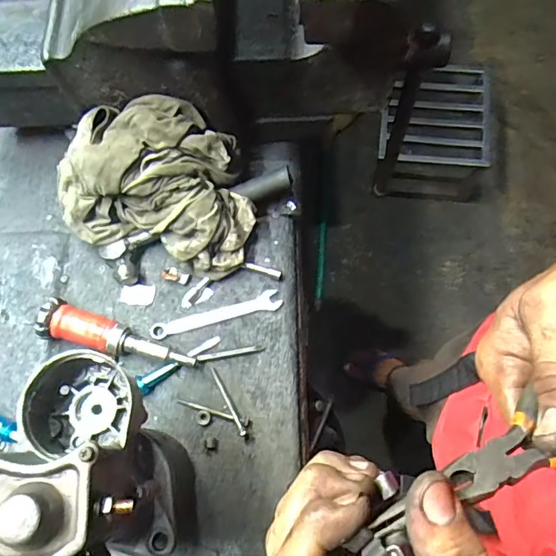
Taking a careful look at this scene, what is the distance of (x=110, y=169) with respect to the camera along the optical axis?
51.2 cm

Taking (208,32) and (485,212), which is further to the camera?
(485,212)

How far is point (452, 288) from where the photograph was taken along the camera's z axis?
151.7 centimetres

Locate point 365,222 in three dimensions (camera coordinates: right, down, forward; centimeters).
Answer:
(28.4, -17.9, 156.6)

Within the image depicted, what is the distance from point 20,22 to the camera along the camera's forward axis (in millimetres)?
546

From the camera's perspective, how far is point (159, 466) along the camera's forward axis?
416mm

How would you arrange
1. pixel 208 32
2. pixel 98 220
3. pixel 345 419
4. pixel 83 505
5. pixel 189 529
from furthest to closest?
pixel 345 419
pixel 98 220
pixel 189 529
pixel 208 32
pixel 83 505

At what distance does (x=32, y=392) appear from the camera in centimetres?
36.2

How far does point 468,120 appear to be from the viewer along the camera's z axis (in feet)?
4.822

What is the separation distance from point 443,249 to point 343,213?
0.340 metres

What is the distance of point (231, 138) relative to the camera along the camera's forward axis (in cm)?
57.6

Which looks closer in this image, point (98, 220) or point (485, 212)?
point (98, 220)

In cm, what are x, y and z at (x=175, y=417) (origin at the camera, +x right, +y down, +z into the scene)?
(-11.8, 15.9, 55.6)

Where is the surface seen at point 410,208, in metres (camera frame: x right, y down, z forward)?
(0.436, -0.227, 1.596)

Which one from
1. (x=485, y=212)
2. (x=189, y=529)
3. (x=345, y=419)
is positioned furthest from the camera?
(x=485, y=212)

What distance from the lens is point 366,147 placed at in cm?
150.7

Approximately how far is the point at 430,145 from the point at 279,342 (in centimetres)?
109.5

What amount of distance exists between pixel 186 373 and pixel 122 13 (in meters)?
0.374

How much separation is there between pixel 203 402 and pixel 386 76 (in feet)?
1.411

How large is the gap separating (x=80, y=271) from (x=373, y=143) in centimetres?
111.6

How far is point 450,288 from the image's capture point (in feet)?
4.971

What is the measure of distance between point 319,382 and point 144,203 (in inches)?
35.09

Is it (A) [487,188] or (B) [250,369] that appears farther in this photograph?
(A) [487,188]
